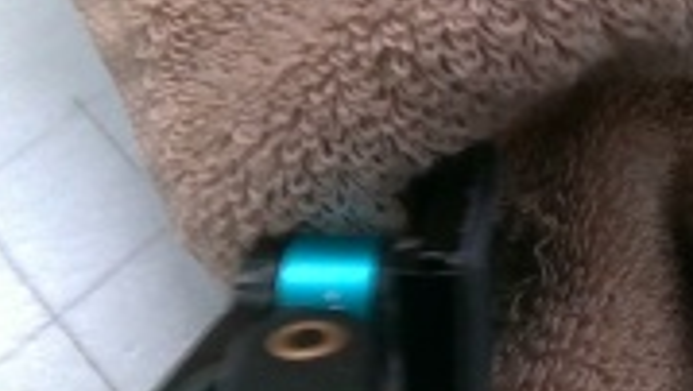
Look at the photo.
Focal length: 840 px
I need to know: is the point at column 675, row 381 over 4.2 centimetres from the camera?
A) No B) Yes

B

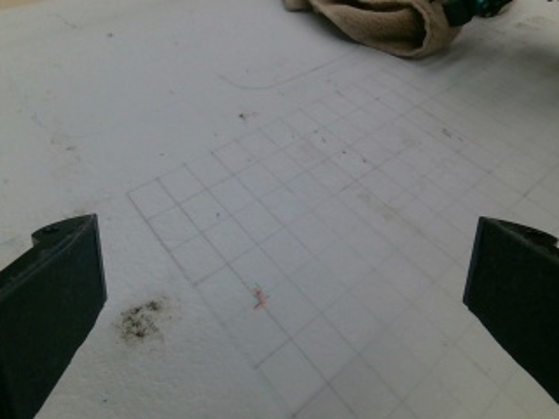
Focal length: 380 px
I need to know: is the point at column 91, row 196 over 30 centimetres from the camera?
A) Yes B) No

B

